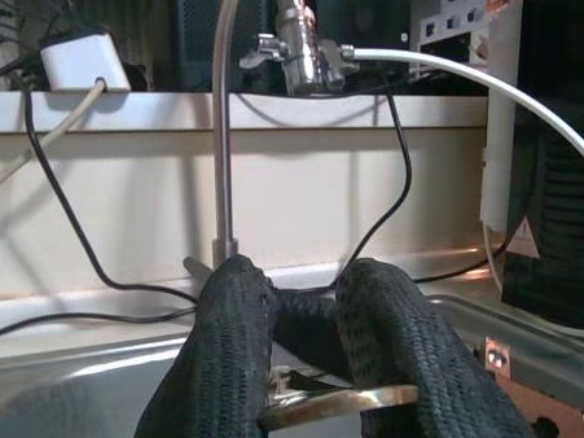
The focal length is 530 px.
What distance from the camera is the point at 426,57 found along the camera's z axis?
15.02 inches

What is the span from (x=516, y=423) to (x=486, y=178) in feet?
1.995

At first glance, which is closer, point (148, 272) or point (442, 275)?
point (148, 272)

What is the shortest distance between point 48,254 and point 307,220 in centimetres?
28.7

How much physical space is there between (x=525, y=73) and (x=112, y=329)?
51.3 cm

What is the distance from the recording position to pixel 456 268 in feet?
2.334

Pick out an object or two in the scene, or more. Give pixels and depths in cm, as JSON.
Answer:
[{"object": "thin metal utensil", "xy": [341, 402], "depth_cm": 6.3}]

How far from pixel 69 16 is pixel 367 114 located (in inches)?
13.23

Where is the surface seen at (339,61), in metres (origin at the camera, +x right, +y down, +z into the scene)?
(0.032, -0.105, 0.360)

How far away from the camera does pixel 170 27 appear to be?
0.636m

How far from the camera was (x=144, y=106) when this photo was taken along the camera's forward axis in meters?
0.530

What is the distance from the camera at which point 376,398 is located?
0.208 feet

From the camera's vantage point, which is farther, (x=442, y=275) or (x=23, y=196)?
(x=442, y=275)

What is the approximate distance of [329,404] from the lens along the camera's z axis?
6.3 centimetres

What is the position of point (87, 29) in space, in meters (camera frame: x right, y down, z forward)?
(-0.192, -0.178, 0.489)

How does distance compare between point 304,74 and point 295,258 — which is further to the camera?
point 295,258

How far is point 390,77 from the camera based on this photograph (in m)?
0.658

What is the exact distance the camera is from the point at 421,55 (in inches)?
15.09
